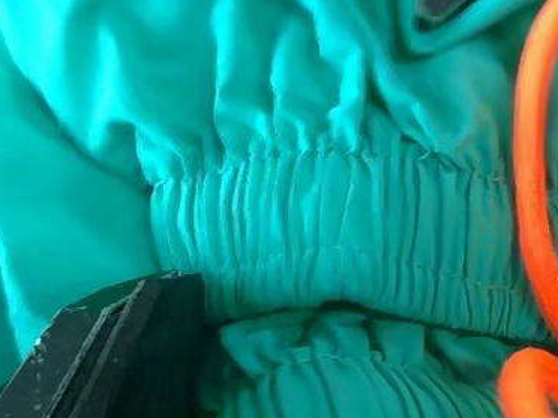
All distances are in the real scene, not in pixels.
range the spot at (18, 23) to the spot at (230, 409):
7.0 cm.
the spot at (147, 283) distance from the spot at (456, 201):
4.6 cm.
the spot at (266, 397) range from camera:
8.0 cm.
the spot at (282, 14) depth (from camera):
9.6 cm.
